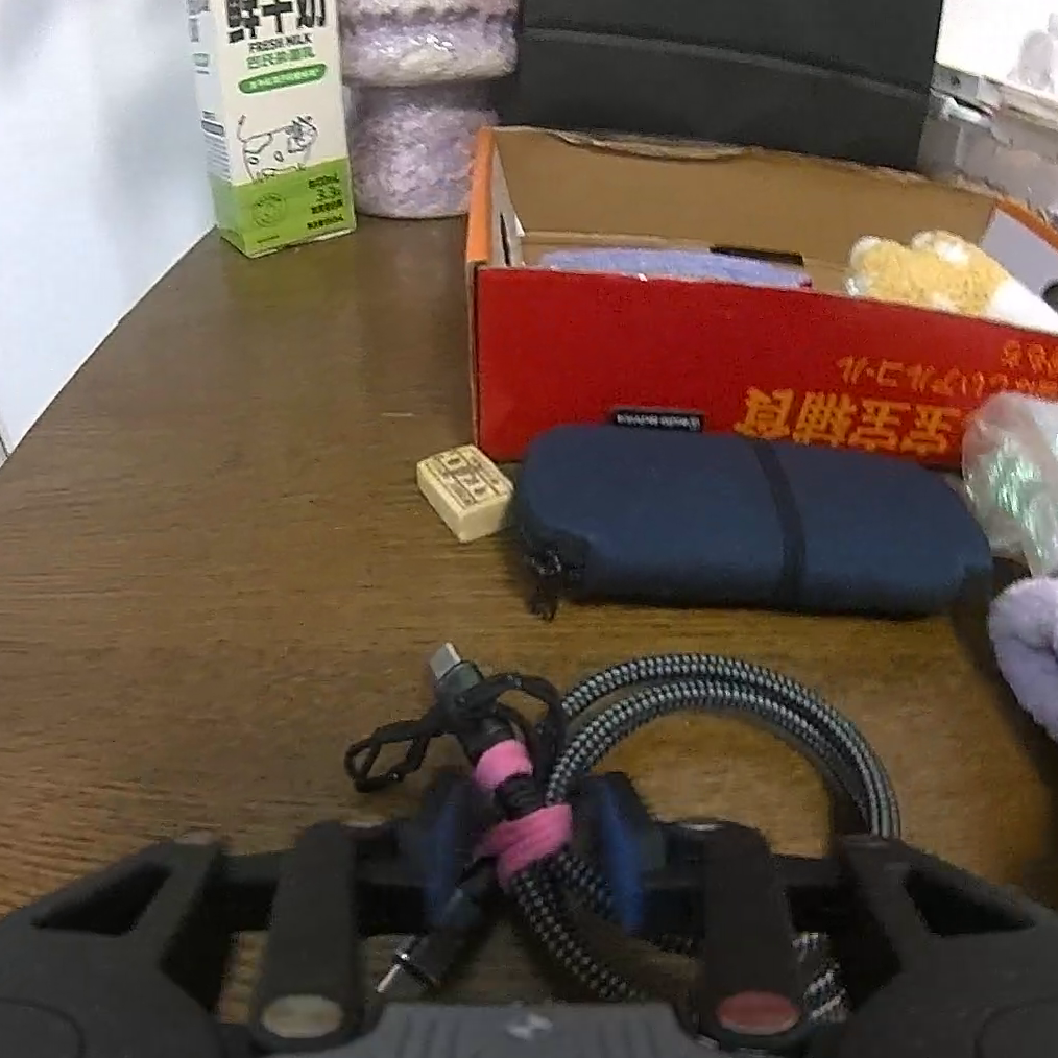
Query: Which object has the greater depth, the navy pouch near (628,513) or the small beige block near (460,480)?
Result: the small beige block
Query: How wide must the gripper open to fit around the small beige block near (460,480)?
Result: ~0.9in
